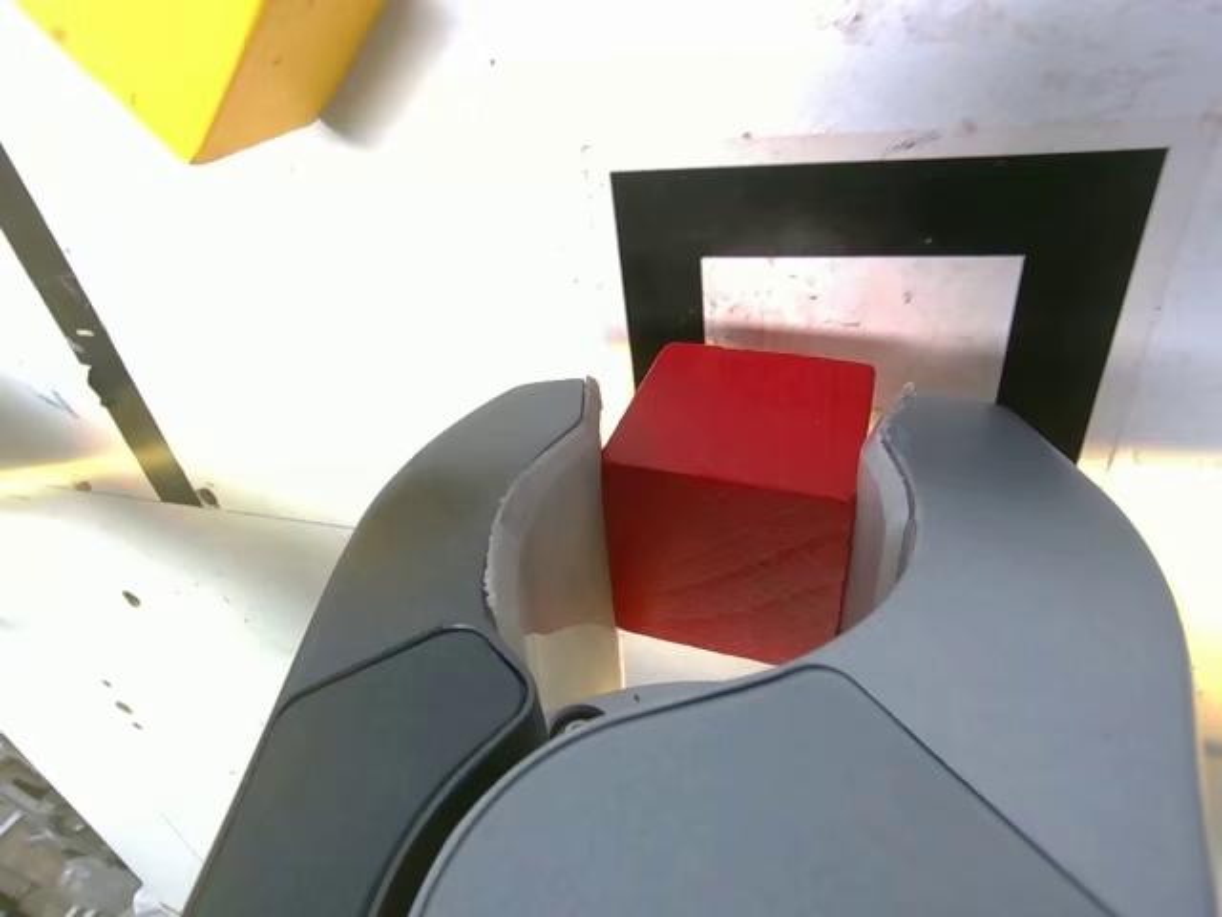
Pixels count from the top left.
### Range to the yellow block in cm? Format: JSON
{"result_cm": 12}

